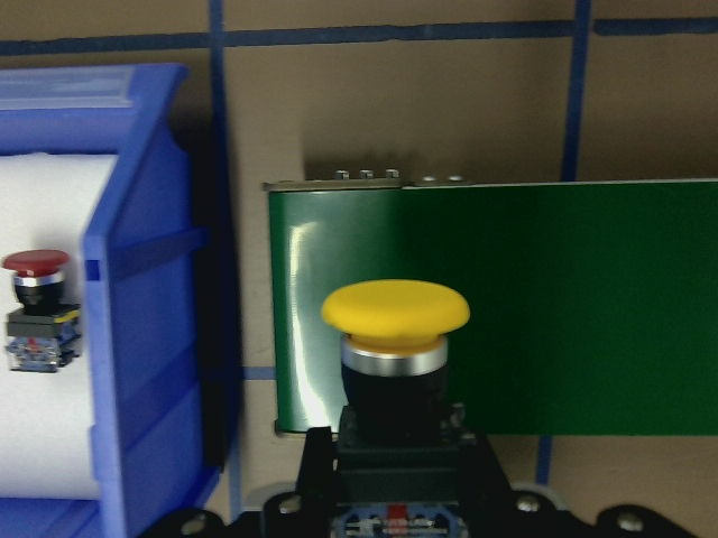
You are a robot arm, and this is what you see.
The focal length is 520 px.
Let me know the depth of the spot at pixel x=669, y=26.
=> About 33.1cm
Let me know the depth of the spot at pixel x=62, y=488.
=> About 39.1cm
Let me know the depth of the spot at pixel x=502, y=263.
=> About 29.9cm
